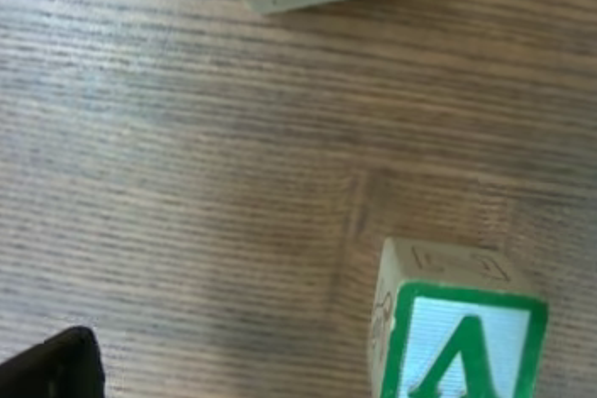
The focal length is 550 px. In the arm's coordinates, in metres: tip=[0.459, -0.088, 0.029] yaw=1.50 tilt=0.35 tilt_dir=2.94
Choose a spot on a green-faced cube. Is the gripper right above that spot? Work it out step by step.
Green-faced cube: at (458, 329)
Spot straight below the gripper: (359, 284)
Error right in the picture ≈ 0.018 m
Error up in the picture ≈ 0.002 m
Picture right, in the arm's axes = (cos(yaw), sin(yaw)) = (cos(1.50), sin(1.50)) = (0.071, 0.997)
Picture up, in the arm's axes = (-sin(yaw), cos(yaw)) = (-0.997, 0.071)
Move = error right * picture right + error up * picture up = 0.018 * (0.071, 0.997) + 0.002 * (-0.997, 0.071) = (-0.001, 0.018) m
Goal = tip + move = (0.459, -0.088) + (-0.001, 0.018) = (0.458, -0.070) m
Length of the move = sqrt((-0.001)^2 + 0.018^2) = 0.018 m
Lined up (within 0.02 m)? 0.018 < 0.02, so yes
